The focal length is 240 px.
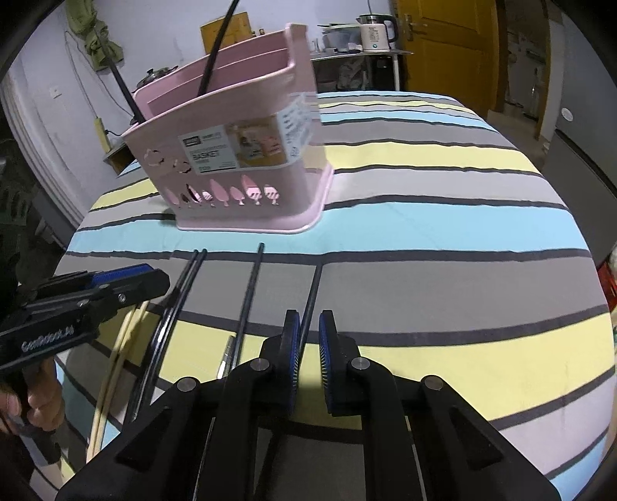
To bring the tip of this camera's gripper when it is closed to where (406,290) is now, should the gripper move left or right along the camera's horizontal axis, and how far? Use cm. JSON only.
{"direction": "right", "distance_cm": 5.5}

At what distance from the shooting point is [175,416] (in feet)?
0.162

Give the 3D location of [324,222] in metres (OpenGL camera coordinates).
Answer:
(0.012, 0.026, -0.170)

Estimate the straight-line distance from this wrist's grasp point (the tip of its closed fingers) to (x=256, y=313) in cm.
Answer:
3.3

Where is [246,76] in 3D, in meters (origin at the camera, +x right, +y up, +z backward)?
(-0.041, 0.122, -0.121)

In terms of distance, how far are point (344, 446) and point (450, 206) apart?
0.170 m

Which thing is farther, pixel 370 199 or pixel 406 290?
pixel 370 199

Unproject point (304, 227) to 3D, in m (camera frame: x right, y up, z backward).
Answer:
(-0.002, 0.023, -0.171)

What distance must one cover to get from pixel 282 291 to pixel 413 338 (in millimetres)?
82

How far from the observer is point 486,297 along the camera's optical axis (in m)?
0.108

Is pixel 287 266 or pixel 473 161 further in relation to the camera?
pixel 473 161

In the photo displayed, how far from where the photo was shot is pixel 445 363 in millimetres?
97

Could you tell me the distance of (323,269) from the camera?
14.6 cm

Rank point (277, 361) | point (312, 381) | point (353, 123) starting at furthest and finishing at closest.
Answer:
1. point (353, 123)
2. point (312, 381)
3. point (277, 361)

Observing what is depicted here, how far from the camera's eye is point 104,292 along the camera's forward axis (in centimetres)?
9.4

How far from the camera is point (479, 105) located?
1169 millimetres

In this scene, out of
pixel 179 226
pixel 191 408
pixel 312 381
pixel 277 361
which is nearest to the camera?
pixel 191 408

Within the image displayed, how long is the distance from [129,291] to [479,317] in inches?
8.00

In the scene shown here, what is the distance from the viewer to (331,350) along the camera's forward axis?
0.086 metres

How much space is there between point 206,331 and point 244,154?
0.369 feet

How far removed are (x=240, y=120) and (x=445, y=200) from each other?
0.499 ft

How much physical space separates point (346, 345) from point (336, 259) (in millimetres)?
68

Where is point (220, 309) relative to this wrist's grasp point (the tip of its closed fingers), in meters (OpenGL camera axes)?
(-0.057, 0.003, -0.016)

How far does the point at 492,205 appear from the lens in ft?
0.463

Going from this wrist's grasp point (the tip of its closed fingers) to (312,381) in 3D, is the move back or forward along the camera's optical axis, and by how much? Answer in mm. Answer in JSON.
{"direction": "back", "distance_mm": 20}

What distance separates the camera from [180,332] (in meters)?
0.140

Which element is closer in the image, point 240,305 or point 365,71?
point 240,305
